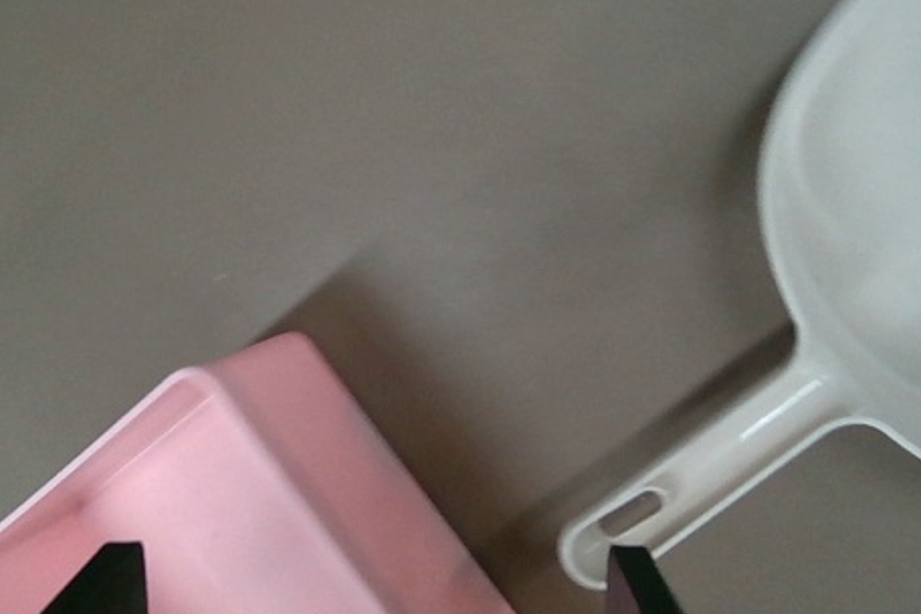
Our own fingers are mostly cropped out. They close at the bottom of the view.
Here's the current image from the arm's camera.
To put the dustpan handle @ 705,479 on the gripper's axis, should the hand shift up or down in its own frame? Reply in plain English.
In the end effector's frame, pointing straight at the dustpan handle @ 705,479 requires the gripper to move down.
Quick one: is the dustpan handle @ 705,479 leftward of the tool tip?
No
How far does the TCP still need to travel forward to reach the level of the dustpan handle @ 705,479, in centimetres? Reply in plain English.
For the fingertips to be even with the dustpan handle @ 705,479, the arm must advance 20.9 centimetres.
